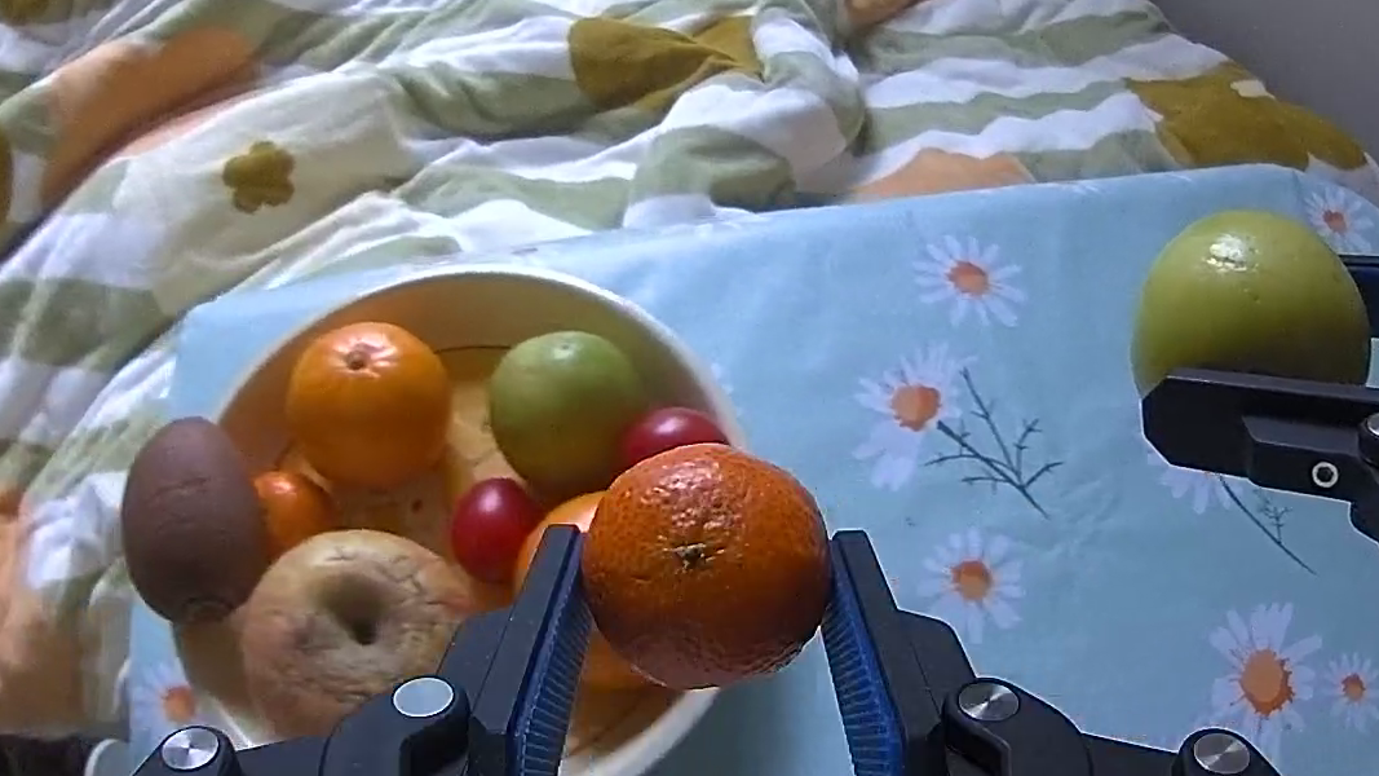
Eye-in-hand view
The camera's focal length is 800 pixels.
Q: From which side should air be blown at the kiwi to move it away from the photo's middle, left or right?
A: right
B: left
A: A: right
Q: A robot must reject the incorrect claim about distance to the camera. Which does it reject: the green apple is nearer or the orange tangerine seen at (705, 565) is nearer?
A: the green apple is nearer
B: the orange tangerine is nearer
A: A: the green apple is nearer
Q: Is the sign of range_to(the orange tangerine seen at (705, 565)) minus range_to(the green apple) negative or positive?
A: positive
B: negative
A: B: negative
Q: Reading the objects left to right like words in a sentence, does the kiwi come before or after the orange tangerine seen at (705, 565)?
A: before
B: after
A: A: before
